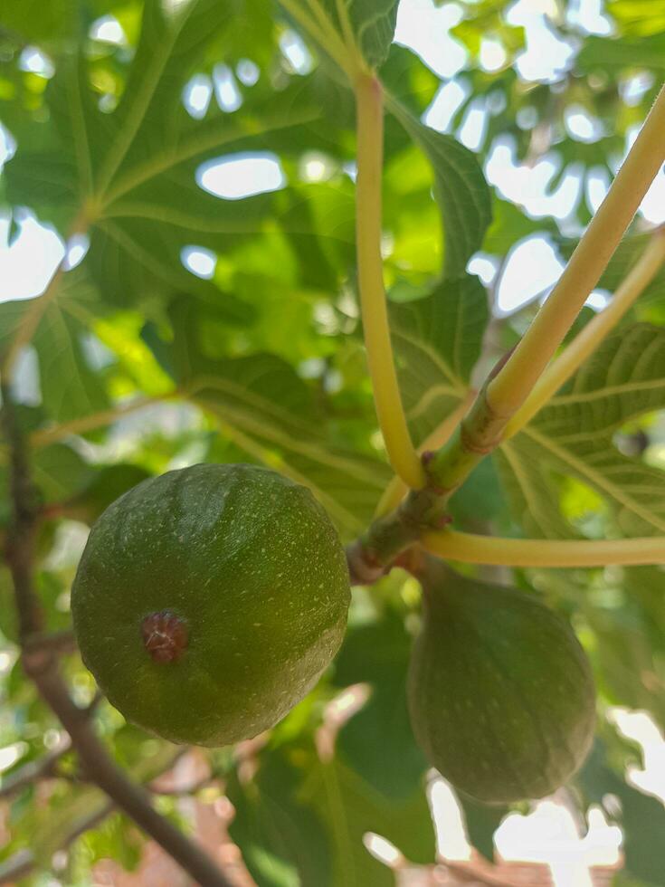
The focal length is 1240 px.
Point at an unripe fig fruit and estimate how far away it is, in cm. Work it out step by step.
Location: (210, 600)
Endpoints: (126, 717), (297, 486)
Apparent span = √((297 - 126)² + (717 - 486)²) = 287 px
Real span ≈ 4.4 cm
Distance = focal length · real span / apparent span = 1240 · 4.4 / 287 = 19.0 cm
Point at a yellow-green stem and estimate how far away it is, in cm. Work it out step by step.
Location: (374, 285)
Endpoints: (363, 75), (406, 484)
Apparent span = √((406 - 363)² + (484 - 75)²) = 411 px
Real span ≈ 7.0 cm
Distance = focal length · real span / apparent span = 1240 · 7.0 / 411 = 21.1 cm
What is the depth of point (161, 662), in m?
0.184
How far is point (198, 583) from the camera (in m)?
0.186
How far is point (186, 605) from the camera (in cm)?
18.5
